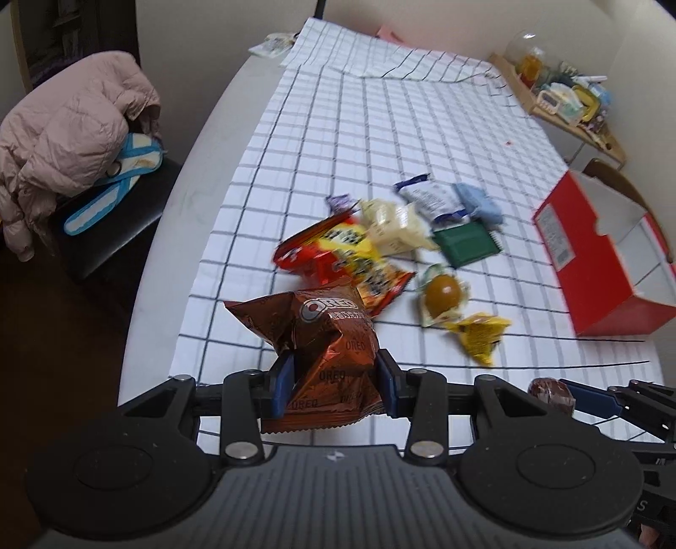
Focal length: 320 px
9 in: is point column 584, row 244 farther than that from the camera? yes
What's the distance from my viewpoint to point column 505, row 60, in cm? 77 cm.
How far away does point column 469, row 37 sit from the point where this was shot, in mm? 796 mm or so.
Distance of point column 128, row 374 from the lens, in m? Roughly 0.22 m from the viewpoint.
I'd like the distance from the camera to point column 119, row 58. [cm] The depth is 59 cm.
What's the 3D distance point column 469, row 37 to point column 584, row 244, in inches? 38 in
